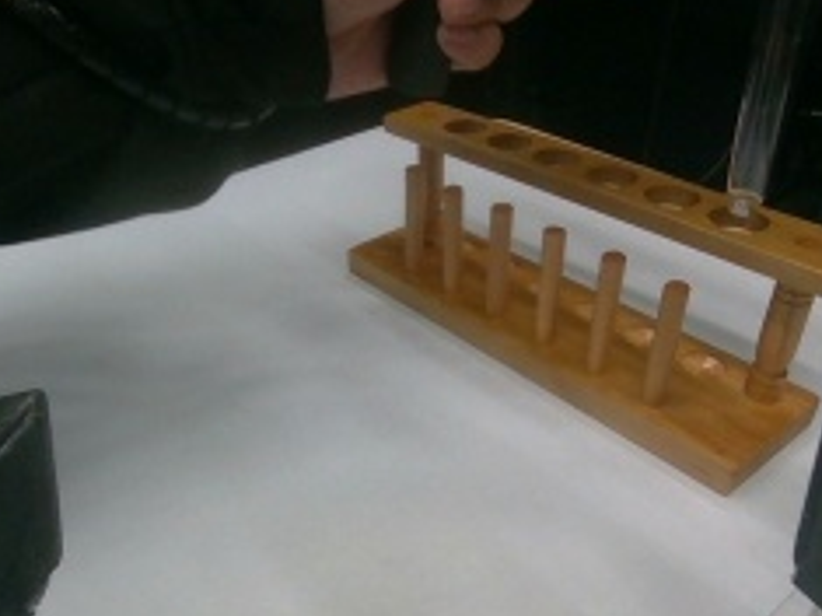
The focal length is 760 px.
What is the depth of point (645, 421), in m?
0.31
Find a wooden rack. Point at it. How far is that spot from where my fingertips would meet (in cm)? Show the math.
Where the fingertips would meet: pixel (408, 435), depth ≈ 11.2 cm
Wooden rack: pixel (711, 407), depth ≈ 31.5 cm
Forward = object depth − fingertip depth = 31.5 − 11.2 = 20.3 cm
Right of the fingertips ≈ 14.3 cm
Down from the fingertips ≈ 0.3 cm
Straight-line distance = √(forward² + right² + down²) = √(20.3² + 14.3² + 0.3²) = 24.8 cm
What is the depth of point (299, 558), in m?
0.28
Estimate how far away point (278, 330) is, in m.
0.41
